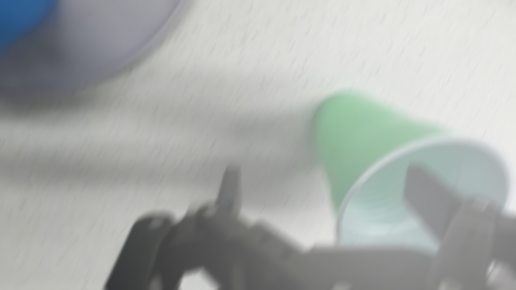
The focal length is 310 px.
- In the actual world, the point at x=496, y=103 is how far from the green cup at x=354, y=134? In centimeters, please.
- Straight-line distance, the point at x=496, y=103 to the green cup at x=354, y=134: 18.1 cm.
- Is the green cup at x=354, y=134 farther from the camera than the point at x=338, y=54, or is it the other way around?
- As for the green cup at x=354, y=134 and the point at x=338, y=54, the farther away is the point at x=338, y=54.
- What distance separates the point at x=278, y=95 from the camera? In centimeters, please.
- The depth of the point at x=278, y=95 is 24.1 cm.
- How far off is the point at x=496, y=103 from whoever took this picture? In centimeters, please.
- The image puts the point at x=496, y=103 at a depth of 26.4 cm.
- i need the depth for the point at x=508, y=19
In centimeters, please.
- The point at x=508, y=19 sits 23.1 cm from the camera.
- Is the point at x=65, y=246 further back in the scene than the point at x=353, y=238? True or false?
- True
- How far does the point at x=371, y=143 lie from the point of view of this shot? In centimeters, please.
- From the lens, the point at x=371, y=143 is about 15.5 cm away.
